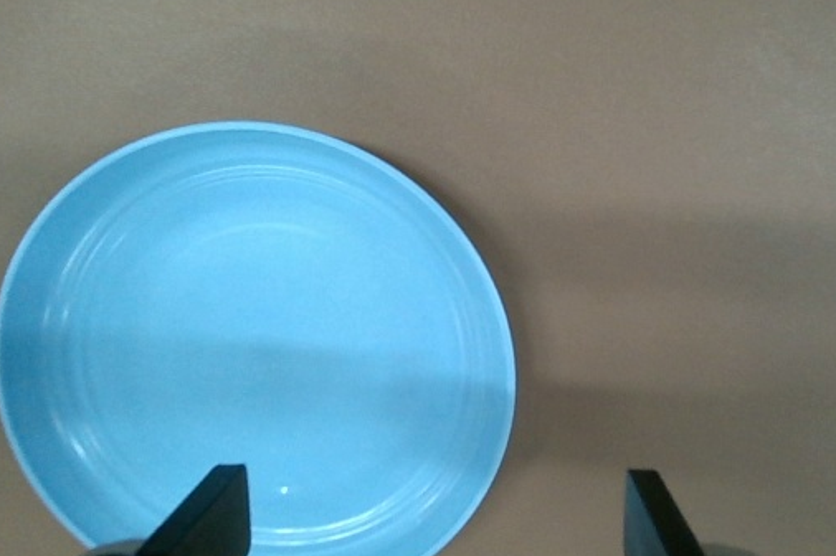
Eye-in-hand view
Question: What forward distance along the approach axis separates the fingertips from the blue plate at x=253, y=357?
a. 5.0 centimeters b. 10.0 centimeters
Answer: b.

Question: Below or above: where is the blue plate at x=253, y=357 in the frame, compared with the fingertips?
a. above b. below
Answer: a.

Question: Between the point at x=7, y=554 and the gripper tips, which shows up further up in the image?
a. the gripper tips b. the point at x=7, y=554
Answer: a.

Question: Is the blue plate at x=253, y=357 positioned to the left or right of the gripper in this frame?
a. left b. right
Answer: a.

